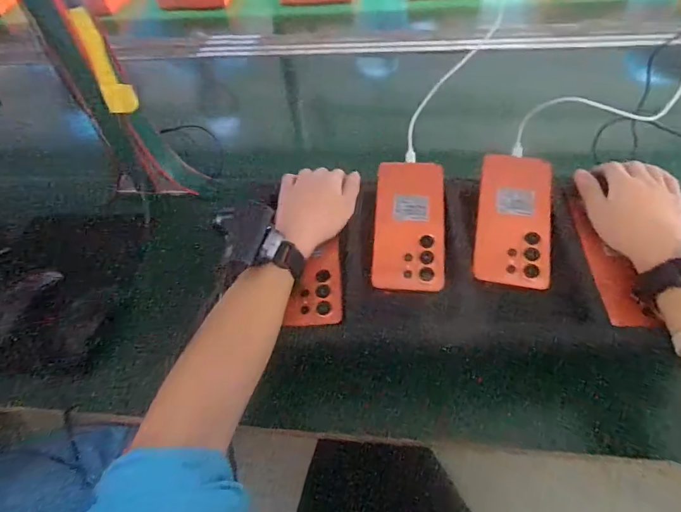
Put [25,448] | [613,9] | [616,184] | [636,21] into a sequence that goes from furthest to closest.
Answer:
[636,21]
[613,9]
[25,448]
[616,184]

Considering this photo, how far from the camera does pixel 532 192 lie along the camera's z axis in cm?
49.4

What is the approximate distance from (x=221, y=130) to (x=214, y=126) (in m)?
0.03

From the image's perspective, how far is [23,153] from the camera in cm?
106.8

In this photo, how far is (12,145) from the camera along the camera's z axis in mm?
1030

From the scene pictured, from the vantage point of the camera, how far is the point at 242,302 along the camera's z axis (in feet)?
1.26

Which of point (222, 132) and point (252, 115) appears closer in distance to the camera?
point (222, 132)

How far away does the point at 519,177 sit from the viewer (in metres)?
0.50

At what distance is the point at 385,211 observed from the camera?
0.50 metres

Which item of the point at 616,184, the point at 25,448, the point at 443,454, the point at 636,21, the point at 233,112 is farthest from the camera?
the point at 233,112

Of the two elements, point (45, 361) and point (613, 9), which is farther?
point (613, 9)

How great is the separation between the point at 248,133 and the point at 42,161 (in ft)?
2.25

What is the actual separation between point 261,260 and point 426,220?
20.0 cm

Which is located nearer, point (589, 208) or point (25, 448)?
point (589, 208)

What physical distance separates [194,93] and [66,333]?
1.18 m

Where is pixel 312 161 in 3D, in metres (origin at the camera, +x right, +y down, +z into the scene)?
(-0.110, -0.379, 1.733)

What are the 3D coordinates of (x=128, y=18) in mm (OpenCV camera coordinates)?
(-580, -647, 1182)

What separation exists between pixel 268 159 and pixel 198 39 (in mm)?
495

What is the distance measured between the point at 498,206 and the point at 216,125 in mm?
1302

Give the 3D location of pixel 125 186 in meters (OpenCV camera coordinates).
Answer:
(-0.327, -0.106, 0.659)

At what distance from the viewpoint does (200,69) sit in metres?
1.56

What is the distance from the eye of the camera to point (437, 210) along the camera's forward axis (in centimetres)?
50.1

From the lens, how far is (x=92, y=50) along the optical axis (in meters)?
0.41
